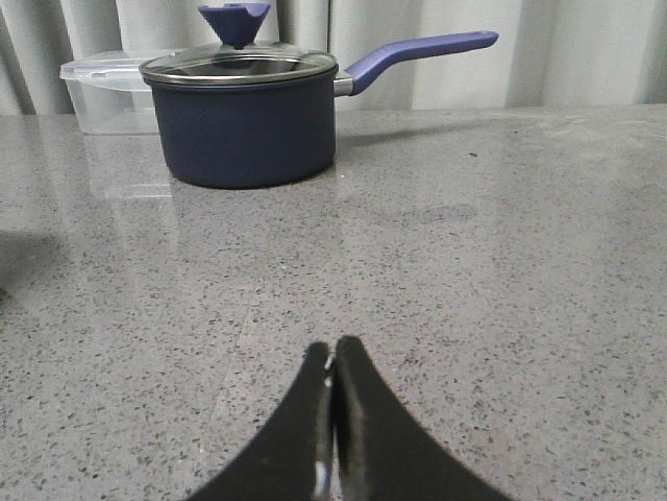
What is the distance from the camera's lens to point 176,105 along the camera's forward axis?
1.339 ft

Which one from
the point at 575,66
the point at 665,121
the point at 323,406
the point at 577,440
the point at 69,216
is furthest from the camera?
the point at 575,66

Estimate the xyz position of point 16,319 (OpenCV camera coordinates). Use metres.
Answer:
(-0.166, 0.043, 0.273)

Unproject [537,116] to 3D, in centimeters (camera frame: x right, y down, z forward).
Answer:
(24.7, -14.6, 61.7)

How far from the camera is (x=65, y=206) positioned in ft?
1.341

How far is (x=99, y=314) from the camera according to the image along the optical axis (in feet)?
0.901

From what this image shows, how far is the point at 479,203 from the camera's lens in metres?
0.392

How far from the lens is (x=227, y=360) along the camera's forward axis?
23.8 cm

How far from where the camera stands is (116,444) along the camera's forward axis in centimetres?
19.8

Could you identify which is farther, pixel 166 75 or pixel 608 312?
pixel 166 75

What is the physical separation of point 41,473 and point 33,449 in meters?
0.014

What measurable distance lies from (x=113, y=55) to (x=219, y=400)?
1.722 feet

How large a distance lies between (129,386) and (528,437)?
165 millimetres

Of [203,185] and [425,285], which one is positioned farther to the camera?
[203,185]

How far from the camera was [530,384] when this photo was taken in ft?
0.721

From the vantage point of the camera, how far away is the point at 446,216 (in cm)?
37.2

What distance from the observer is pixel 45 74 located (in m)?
0.690

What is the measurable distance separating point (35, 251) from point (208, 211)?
117 mm

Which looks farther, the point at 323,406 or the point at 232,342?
the point at 232,342

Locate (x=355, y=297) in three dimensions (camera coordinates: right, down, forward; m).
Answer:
(0.014, 0.033, 0.282)

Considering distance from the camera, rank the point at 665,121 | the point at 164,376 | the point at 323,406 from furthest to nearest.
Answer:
the point at 665,121 > the point at 164,376 > the point at 323,406

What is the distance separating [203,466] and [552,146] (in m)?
0.454

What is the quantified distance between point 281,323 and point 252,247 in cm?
8.7
